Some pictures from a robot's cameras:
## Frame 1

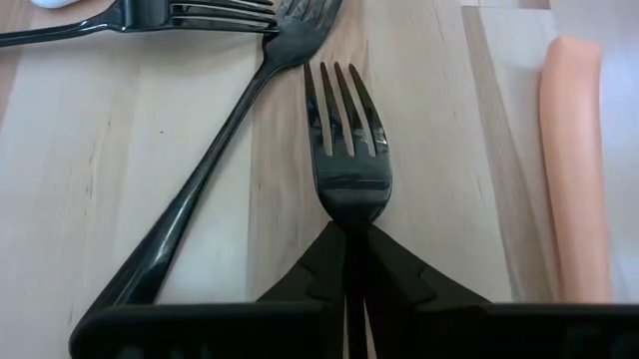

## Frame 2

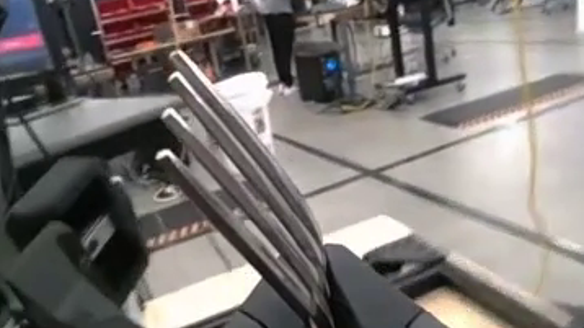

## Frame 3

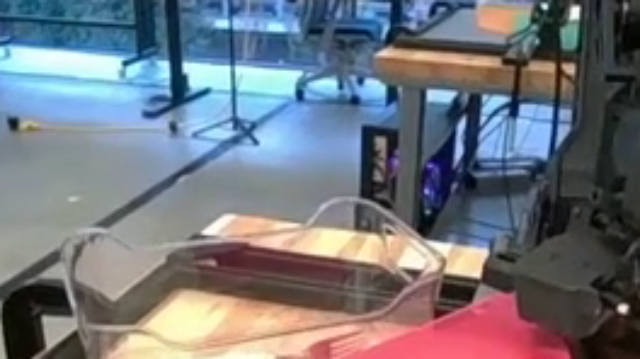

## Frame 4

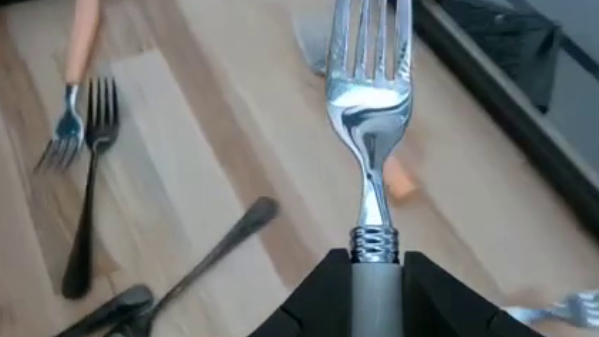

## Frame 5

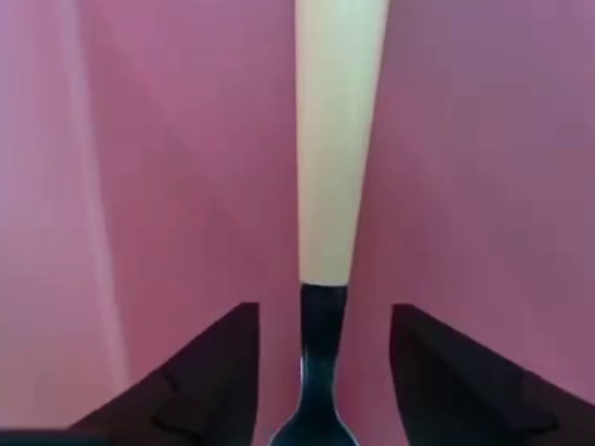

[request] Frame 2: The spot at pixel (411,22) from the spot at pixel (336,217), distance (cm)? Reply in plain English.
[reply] Just about 272.4 centimetres.
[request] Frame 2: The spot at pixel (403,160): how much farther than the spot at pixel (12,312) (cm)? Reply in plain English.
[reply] The spot at pixel (403,160) sits 307.7 centimetres further back.
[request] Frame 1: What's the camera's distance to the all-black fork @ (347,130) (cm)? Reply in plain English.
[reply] I'd say 10.2 centimetres.
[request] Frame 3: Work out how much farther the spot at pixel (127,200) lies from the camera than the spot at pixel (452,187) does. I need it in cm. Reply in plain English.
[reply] 48.0 centimetres.
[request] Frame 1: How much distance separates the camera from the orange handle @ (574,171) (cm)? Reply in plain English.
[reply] Roughly 11.4 centimetres from the viewpoint.
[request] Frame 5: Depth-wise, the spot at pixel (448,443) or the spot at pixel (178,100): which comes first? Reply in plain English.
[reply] Closer: the spot at pixel (448,443)
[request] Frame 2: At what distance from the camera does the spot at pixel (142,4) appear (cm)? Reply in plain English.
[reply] Depth: 497.2 centimetres.
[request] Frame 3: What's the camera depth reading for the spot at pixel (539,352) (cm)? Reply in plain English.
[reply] Somewhere near 61.3 centimetres.
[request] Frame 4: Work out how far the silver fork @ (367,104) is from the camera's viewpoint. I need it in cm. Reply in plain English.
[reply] That's 11.2 centimetres.
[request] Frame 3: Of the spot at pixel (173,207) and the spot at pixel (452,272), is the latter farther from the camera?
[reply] no
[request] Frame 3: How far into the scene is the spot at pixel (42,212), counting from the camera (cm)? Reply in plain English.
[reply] Somewhere near 309.4 centimetres.
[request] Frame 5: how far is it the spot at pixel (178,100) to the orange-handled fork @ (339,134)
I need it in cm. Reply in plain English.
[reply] They're about 3.7 centimetres apart.
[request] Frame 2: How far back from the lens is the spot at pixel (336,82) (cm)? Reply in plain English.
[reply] Roughly 489.4 centimetres from the viewpoint.
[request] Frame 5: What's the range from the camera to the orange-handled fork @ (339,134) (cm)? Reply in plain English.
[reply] Estimated at 9.8 centimetres.
